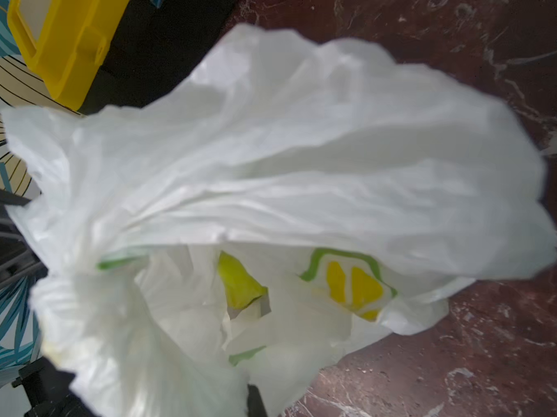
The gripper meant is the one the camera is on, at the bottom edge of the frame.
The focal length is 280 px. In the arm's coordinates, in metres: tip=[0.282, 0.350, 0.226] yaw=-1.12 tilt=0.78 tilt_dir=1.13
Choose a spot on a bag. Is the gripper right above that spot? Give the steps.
Bag: pixel (277, 170)
Where the gripper would land: (240, 400)
Gap right in the picture ≈ 0.031 m
Gap up in the picture ≈ 0.059 m
Picture right, in the arm's axes = (cos(yaw), sin(yaw)) = (cos(-1.12), sin(-1.12)) = (0.436, -0.900)
Picture up, in the arm's axes = (-sin(yaw), cos(yaw)) = (0.900, 0.436)
Move = gap right × picture right + gap up × picture up = 0.031 × (0.436, -0.900) + 0.059 × (0.900, 0.436) = (0.067, -0.002) m
Goal = tip + move = (0.282, 0.350) + (0.067, -0.002) = (0.349, 0.348) m
Distance to move = √(0.067² + (-0.002)²) = 0.067 m
Lined up (within 0.02 m)? 0.067 ≥ 0.02, so no
